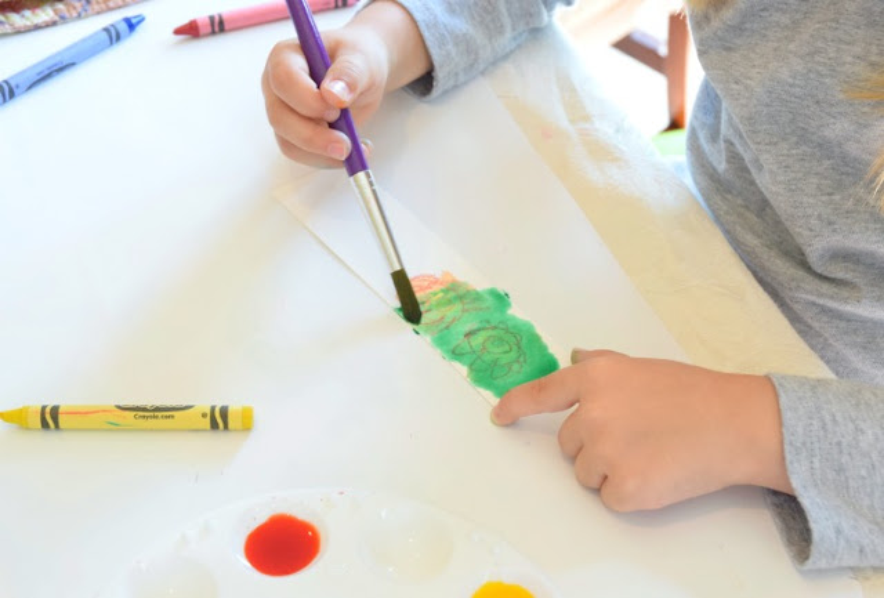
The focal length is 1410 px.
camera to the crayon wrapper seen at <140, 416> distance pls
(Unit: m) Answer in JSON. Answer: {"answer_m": 0.472}
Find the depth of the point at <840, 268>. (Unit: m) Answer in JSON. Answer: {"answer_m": 0.541}
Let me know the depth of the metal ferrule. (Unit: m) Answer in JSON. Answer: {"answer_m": 0.527}
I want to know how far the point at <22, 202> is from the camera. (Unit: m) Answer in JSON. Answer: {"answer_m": 0.556}
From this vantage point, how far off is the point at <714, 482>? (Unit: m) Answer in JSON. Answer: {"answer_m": 0.463}
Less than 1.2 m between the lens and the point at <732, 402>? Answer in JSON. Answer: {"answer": true}
